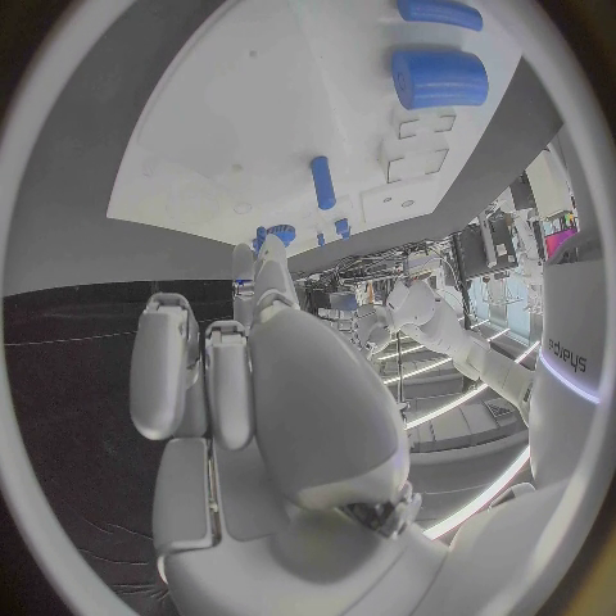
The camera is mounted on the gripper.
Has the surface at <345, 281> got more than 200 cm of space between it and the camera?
No
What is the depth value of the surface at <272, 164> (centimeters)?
About 14.5 cm.
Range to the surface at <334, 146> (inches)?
It's roughly 5.3 in from the lens.
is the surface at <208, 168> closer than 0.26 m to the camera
Yes
